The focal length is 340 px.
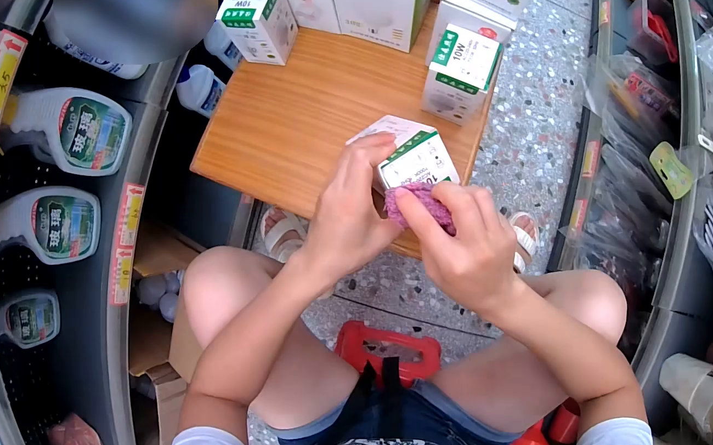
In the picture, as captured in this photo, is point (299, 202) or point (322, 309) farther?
point (322, 309)

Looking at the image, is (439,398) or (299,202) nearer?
(299,202)

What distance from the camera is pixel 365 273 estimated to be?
83.4 centimetres

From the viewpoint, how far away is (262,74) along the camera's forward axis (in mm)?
426

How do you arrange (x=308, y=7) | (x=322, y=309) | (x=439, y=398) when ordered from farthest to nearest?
(x=322, y=309), (x=439, y=398), (x=308, y=7)

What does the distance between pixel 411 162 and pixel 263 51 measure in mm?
263

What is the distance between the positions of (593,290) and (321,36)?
496 mm

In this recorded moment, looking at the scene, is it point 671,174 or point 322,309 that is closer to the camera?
point 671,174

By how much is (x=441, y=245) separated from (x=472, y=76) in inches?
6.51

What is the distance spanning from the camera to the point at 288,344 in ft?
1.465

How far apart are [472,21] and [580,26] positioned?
892 mm

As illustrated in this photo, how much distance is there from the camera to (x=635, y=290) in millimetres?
601

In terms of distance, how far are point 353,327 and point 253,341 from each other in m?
0.556

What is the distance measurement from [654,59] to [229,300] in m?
1.155

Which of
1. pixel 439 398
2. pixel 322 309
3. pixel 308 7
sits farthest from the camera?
pixel 322 309

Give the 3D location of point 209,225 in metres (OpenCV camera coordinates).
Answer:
(-0.337, 0.009, 0.719)

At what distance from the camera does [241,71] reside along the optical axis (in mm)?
430

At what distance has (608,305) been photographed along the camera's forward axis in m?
0.327

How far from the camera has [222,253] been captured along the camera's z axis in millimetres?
406

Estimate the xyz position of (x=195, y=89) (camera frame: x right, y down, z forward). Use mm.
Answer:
(-307, -237, 540)

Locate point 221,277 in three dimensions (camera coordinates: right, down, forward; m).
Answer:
(-0.154, 0.063, 0.356)

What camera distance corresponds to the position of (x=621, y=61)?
0.574m

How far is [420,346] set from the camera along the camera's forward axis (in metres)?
0.773
